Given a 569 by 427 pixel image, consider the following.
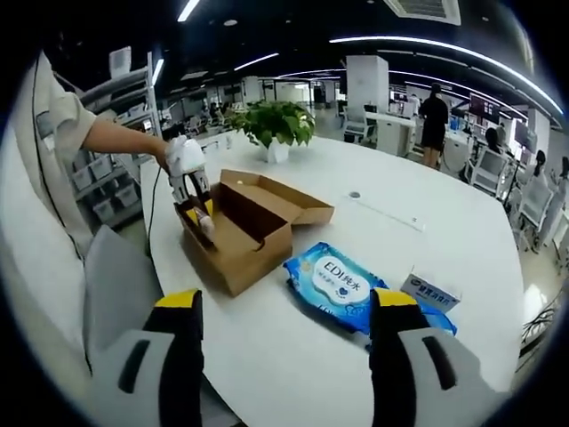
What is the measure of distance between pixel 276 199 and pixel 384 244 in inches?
12.73

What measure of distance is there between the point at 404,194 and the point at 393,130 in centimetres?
265.0

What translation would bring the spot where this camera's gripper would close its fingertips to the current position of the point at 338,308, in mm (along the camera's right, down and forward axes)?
(70, 95, 123)

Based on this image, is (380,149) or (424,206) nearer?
(424,206)

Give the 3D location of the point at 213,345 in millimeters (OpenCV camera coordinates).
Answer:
(-117, 222, 231)

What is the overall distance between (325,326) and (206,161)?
1048 mm

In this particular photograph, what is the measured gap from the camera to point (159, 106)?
456.9cm

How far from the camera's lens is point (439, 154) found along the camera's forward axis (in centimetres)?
191.3

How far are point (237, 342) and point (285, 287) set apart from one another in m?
0.136

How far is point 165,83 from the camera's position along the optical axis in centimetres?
424.5

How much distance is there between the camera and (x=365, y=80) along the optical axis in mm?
4060

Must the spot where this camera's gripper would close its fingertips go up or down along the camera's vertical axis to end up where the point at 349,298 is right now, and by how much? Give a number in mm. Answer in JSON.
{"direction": "down", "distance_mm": 85}

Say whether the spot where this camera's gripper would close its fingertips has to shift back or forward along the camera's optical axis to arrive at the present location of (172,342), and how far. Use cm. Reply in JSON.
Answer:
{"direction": "back", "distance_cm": 7.3}

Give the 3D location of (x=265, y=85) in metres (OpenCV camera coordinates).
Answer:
(-0.685, -4.298, 5.406)

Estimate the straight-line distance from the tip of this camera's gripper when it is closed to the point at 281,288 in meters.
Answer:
0.221

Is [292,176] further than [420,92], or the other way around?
[420,92]

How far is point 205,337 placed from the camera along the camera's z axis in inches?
9.52

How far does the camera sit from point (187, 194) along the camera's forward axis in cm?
37.1

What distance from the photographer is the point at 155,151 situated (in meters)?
0.327

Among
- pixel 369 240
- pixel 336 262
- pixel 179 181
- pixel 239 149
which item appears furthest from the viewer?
pixel 239 149

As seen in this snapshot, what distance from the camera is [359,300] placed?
257mm

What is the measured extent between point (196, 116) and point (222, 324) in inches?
258.87

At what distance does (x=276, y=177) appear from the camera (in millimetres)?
731

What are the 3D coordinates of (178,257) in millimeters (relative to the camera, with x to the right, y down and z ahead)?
(-266, 117, 401)

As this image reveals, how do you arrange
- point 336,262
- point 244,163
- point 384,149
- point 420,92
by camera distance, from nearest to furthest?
point 336,262 → point 244,163 → point 384,149 → point 420,92

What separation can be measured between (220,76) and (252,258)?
280.13 inches

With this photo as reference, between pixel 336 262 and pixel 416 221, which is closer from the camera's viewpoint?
pixel 336 262
